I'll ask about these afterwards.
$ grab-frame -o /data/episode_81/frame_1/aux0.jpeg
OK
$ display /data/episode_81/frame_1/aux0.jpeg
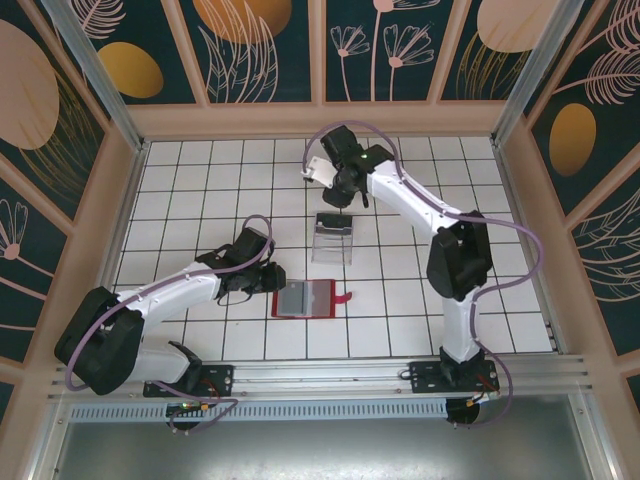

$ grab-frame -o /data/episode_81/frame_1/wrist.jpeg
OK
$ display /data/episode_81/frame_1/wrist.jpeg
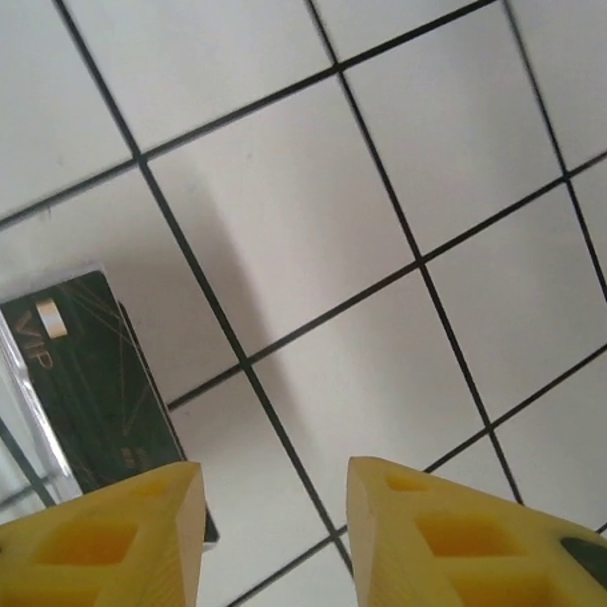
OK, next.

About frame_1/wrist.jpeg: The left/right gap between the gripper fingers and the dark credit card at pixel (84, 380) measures 6 cm left.
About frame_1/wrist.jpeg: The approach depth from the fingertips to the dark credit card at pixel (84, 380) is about 7 cm.
